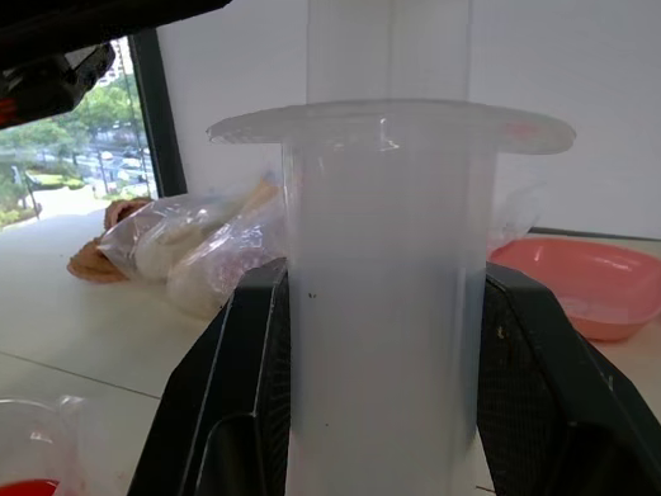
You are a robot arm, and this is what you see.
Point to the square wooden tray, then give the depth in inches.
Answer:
not in view
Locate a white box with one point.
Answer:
not in this picture
